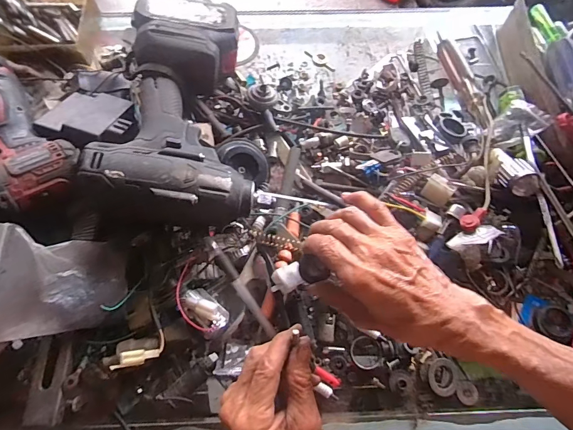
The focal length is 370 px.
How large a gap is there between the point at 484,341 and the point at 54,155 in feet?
1.30

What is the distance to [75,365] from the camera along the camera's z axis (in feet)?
1.12

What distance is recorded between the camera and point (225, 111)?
45.9 cm

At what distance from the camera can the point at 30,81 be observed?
0.45m

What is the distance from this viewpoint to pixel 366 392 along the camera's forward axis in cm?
35.0

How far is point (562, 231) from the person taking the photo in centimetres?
38.6

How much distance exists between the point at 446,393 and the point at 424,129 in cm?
28.9

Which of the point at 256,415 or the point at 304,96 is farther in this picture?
the point at 304,96

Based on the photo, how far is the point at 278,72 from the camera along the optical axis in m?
0.48

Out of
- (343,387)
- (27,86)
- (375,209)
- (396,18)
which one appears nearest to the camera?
(375,209)

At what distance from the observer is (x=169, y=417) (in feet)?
1.13

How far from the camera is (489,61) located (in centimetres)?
49.5

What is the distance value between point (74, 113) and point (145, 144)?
0.323 feet

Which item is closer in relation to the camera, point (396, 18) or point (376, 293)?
point (376, 293)

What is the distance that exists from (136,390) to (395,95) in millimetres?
438

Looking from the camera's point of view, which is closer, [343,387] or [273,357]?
[273,357]

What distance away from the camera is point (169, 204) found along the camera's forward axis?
32.4 cm

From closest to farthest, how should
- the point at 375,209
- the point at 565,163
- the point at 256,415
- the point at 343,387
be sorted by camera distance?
the point at 256,415
the point at 375,209
the point at 343,387
the point at 565,163

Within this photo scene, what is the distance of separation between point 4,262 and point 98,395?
14.6cm

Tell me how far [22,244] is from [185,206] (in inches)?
5.18

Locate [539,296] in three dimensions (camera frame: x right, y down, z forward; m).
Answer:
(0.266, 0.086, 0.387)

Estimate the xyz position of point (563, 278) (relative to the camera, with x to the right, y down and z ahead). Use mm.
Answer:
(290, 67, 386)

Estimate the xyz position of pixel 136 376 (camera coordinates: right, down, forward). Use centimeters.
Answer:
(-14.3, 15.3, 35.0)
